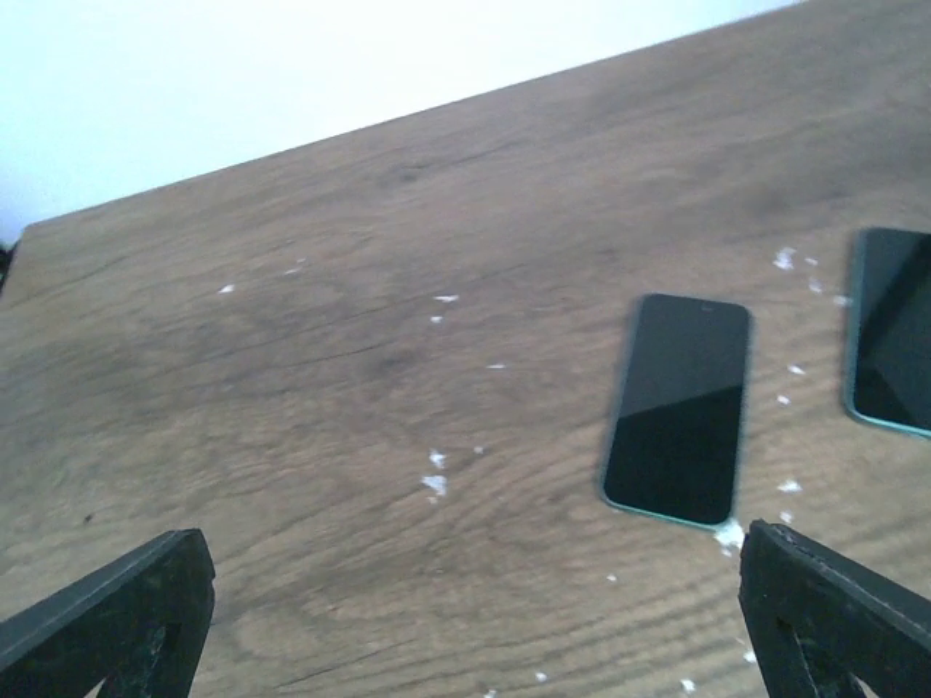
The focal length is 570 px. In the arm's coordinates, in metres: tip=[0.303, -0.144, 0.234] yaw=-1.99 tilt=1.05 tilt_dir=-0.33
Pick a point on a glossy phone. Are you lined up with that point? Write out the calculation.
Glossy phone: at (677, 420)
Spot straight below the gripper: (548, 685)
Gap right in the image: about 0.086 m
Gap up in the image: about 0.131 m
Image right, in the arm's axes = (cos(yaw), sin(yaw)) = (cos(-1.99), sin(-1.99)) = (-0.407, -0.913)
Image up, in the arm's axes = (-sin(yaw), cos(yaw)) = (0.913, -0.407)
Move = gap right * image right + gap up * image up = 0.086 * (-0.407, -0.913) + 0.131 * (0.913, -0.407) = (0.085, -0.132) m
Target = tip + move = (0.303, -0.144) + (0.085, -0.132) = (0.388, -0.276) m
Length of the move = sqrt(0.085^2 + (-0.132)^2) = 0.157 m
Lined up (within 0.02 m)? 0.157 >= 0.02, so no
